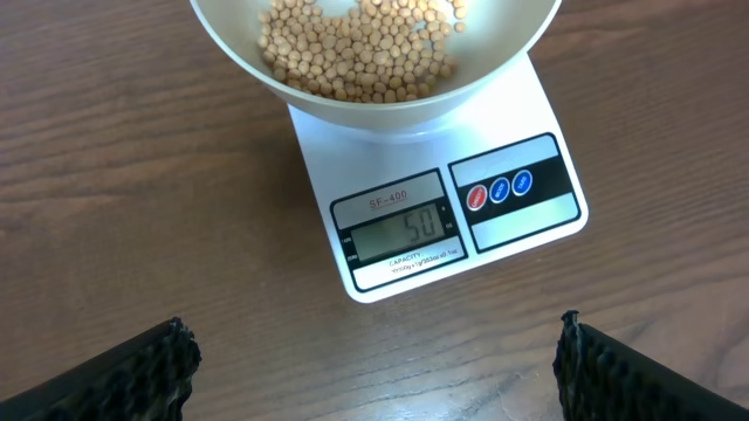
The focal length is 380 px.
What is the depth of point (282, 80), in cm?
20.2
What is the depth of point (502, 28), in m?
0.20
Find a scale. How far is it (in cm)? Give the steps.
Pixel: (446, 194)
Opposite edges: (320, 208), (561, 132)
Size in the image = √((561 − 320)² + (208 − 132)²) = 253 px
Real size ≈ 15.0 cm
Depth = focal length × real size / size in the image = 380 × 15.0 / 253 = 22.5 cm
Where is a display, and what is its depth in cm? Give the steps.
Pixel: (406, 229)
Opposite edges: (356, 246), (439, 219)
Size in the image = √((439 − 356)² + (246 − 219)²) = 87 px
Real size ≈ 5.1 cm
Depth = focal length × real size / size in the image = 380 × 5.1 / 87 = 22.3 cm
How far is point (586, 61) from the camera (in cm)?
25.9
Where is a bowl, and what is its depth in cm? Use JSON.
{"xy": [506, 22], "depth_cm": 20.3}
